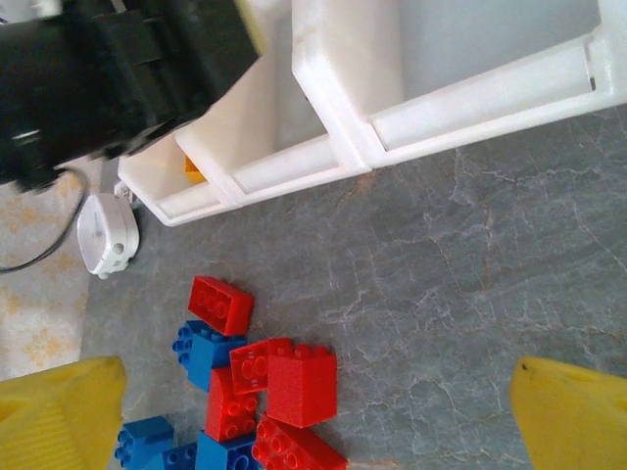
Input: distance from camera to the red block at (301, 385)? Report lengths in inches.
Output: 8.8 in
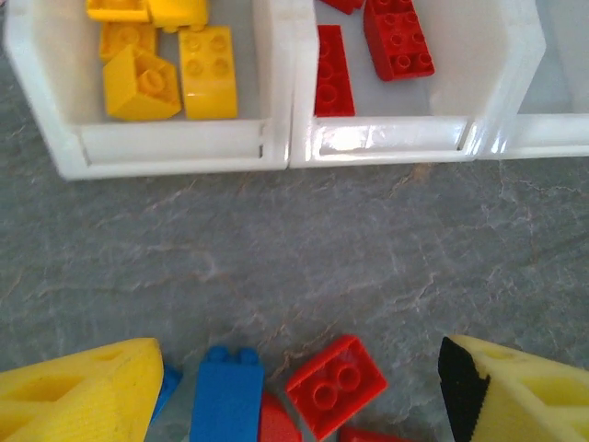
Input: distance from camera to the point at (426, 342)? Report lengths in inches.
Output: 8.9 in
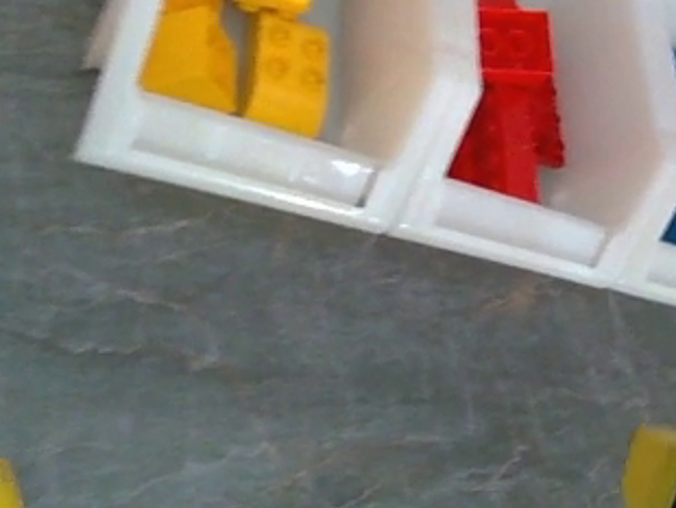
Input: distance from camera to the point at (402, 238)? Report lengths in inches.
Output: 15.0 in
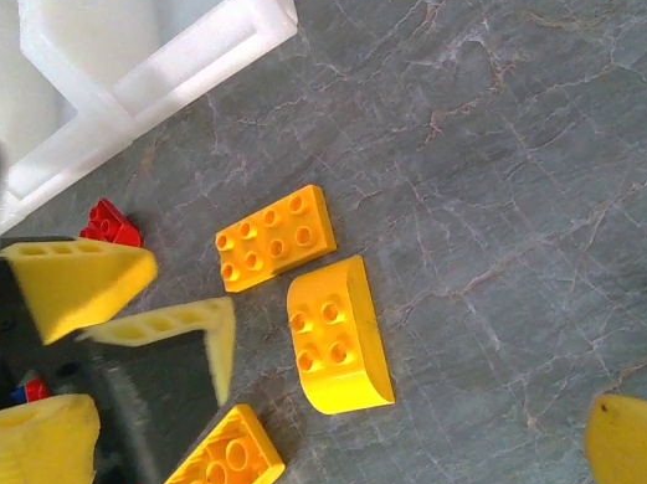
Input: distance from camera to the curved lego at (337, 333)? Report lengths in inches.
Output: 7.6 in
